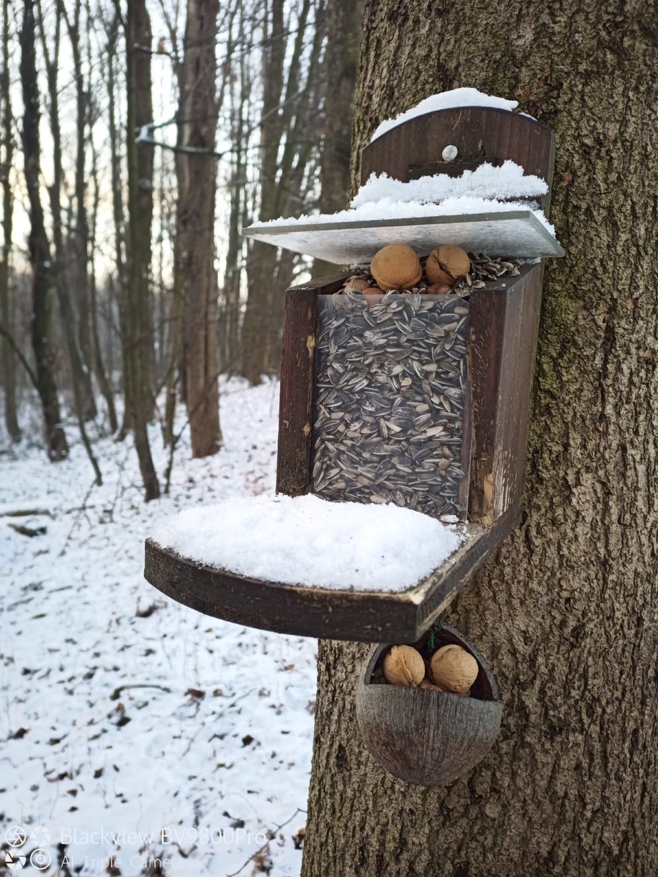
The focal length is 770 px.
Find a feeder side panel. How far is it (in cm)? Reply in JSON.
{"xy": [516, 389], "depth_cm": 62.8}
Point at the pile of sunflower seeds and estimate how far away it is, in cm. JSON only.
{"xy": [391, 401], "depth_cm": 62.7}
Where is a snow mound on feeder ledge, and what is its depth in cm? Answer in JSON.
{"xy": [313, 542], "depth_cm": 52.1}
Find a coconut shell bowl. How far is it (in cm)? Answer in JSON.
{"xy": [426, 718], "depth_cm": 58.9}
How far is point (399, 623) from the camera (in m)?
0.461
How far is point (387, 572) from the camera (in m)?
0.484
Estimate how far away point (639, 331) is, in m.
0.680
